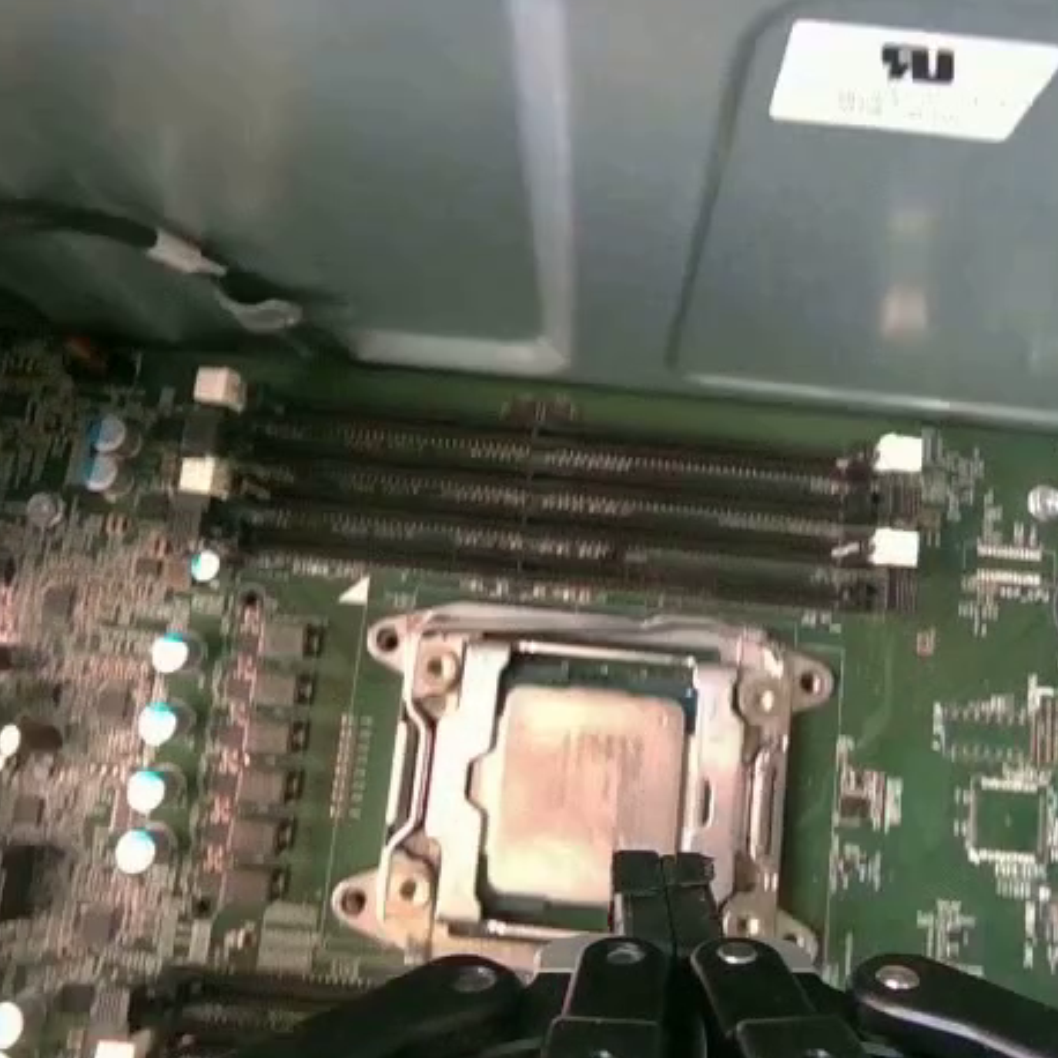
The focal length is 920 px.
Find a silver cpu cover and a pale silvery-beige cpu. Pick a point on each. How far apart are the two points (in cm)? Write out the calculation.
Silver cpu cover: pixel (728, 765), depth: about 19.3 cm
Pale silvery-beige cpu: pixel (578, 788), depth: about 19.0 cm
Difference in the image plane: about 3.2 cm
Depth difference = 19.3 - 19.0 = 0.3 cm
Distance = sqrt(difference in the image plane^2 + depth difference^2) = sqrt(3.2^2 + 0.3^2) = 3.2 cm
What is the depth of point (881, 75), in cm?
10.5
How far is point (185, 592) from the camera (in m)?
0.20
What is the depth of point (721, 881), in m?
0.19
